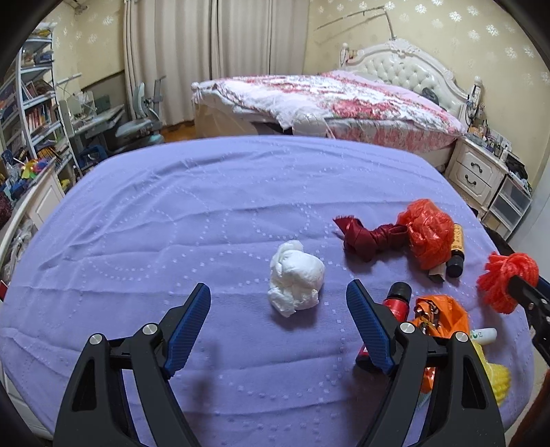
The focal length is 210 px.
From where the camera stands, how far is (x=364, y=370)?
110mm

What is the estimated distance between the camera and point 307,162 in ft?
0.976

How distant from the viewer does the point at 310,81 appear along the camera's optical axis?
131.9cm

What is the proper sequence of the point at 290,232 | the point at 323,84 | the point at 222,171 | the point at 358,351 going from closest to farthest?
the point at 358,351 → the point at 290,232 → the point at 222,171 → the point at 323,84

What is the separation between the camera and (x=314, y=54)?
235.3 cm

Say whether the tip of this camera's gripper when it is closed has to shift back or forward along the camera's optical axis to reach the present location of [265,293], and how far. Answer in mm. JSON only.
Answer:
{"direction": "forward", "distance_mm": 22}

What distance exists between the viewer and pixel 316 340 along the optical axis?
0.420 feet

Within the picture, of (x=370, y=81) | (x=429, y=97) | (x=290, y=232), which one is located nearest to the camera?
(x=290, y=232)

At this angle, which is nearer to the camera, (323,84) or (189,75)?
(323,84)

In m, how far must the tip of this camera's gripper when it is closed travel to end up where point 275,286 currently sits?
0.009

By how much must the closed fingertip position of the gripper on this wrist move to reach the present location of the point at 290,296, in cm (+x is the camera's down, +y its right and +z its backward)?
(0.7, 0.8, 0.0)

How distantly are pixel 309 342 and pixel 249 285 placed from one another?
0.062 meters

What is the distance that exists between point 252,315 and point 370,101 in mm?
983

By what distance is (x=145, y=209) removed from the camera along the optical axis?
21.7cm

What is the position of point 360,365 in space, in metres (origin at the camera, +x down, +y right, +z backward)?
(0.090, 0.055, -0.112)

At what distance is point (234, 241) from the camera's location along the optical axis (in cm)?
18.7

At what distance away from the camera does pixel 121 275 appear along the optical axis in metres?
0.153

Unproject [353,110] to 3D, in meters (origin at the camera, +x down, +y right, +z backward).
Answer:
(-0.414, 0.259, -0.610)

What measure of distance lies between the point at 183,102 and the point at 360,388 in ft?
9.524

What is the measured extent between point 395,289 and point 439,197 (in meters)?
0.220

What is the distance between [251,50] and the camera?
1.974 metres

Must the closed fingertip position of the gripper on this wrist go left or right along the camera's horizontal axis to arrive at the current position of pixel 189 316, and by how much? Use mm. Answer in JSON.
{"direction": "left", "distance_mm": 39}

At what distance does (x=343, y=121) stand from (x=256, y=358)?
0.664m

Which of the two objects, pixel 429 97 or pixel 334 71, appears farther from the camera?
pixel 334 71

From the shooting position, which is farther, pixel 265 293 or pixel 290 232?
pixel 290 232

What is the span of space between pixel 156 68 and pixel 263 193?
267.9 cm

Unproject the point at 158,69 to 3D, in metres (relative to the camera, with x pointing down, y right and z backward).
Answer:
(-1.886, -1.389, -1.617)
